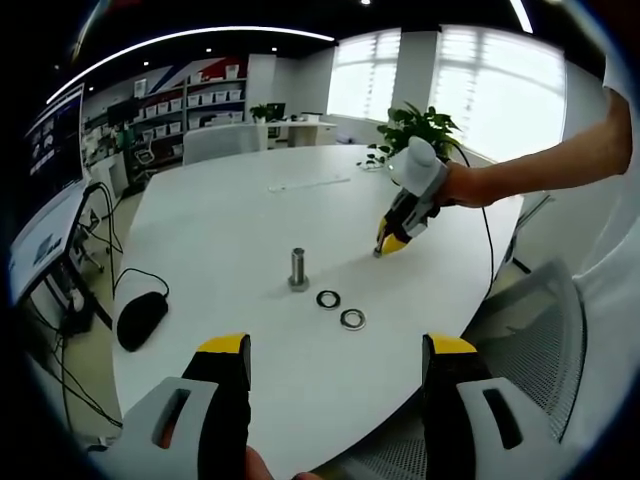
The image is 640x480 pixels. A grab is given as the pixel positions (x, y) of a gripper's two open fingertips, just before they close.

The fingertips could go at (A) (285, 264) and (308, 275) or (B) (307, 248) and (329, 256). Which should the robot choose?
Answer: A

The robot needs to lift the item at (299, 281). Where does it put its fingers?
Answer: [[280, 269], [315, 266]]

